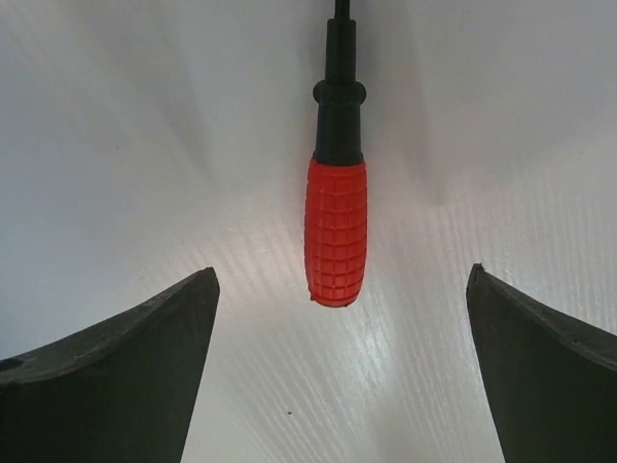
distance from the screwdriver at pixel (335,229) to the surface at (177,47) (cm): 7.7
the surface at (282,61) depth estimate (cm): 14.3
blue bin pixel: Not in this picture.
